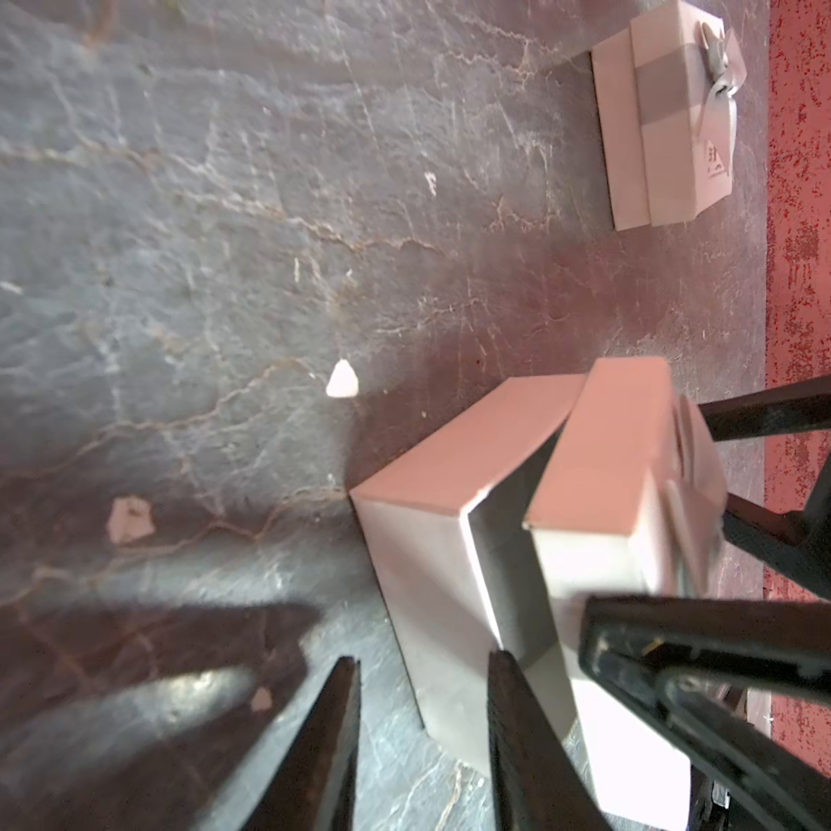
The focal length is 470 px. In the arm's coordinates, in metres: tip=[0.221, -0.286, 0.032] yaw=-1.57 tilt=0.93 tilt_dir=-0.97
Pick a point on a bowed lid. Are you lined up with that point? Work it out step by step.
Bowed lid: pixel (607, 461)
Where the gripper would land if it went straight down: (354, 641)
Error right in the picture ≈ 0.023 m
Error up in the picture ≈ 0.041 m
Picture right, in the arm's axes = (cos(yaw), sin(yaw)) = (cos(-1.57), sin(-1.57)) = (0.001, -1.000)
Picture up, in the arm's axes = (-sin(yaw), cos(yaw)) = (1.000, 0.001)
Move = error right × picture right + error up × picture up = 0.023 × (0.001, -1.000) + 0.041 × (1.000, 0.001) = (0.041, -0.023) m
New position = tip + move = (0.221, -0.286) + (0.041, -0.023) = (0.262, -0.309) m
Length of the move = √(0.041² + (-0.023)²) = 0.047 m
Lined up (within 0.02 m)? 0.047 ≥ 0.02, so no
